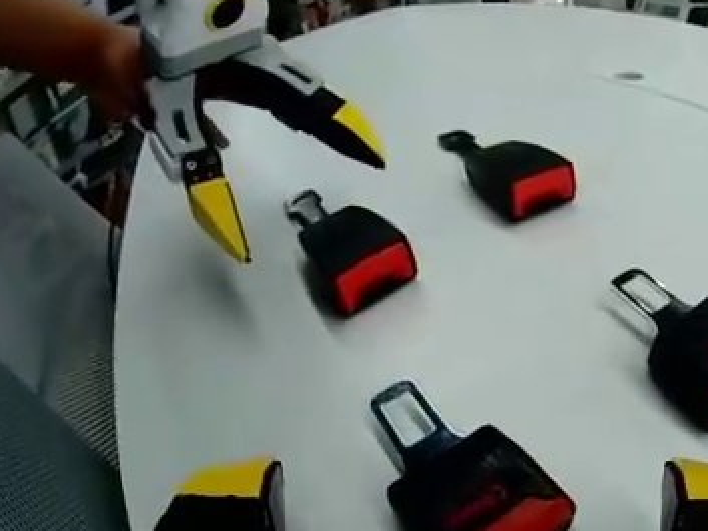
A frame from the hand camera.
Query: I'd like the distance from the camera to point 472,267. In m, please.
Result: 0.233 meters
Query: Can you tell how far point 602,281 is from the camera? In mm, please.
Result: 194 millimeters
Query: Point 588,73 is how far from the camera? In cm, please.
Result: 46.2 centimeters
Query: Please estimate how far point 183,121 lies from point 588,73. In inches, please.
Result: 19.6 inches
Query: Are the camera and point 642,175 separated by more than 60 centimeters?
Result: No
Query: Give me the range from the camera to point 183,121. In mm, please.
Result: 232 millimeters
